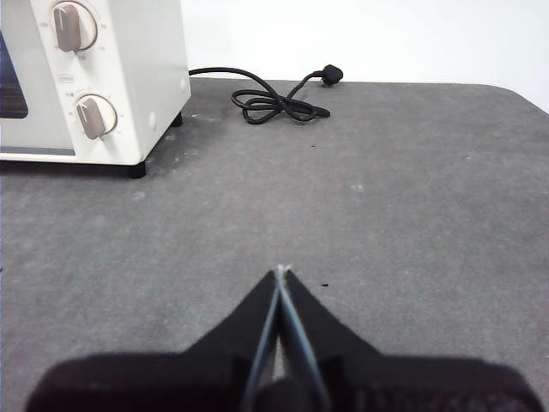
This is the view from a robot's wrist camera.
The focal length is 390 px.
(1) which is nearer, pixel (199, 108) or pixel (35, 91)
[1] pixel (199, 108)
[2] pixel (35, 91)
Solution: 2
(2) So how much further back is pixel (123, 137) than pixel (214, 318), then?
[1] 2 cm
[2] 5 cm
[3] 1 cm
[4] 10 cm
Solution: 4
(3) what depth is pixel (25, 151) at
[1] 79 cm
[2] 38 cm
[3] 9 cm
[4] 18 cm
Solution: 2
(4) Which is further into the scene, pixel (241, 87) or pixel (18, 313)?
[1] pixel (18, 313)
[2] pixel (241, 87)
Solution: 2
